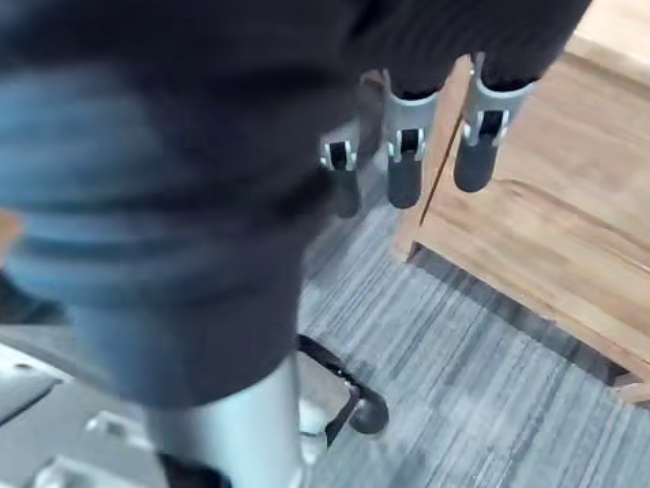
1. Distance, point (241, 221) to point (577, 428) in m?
0.878 m
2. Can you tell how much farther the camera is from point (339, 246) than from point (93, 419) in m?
0.783 m
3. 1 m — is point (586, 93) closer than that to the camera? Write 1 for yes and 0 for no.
1
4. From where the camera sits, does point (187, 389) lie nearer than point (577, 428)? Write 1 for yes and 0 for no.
1
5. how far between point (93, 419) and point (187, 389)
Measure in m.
0.097 m
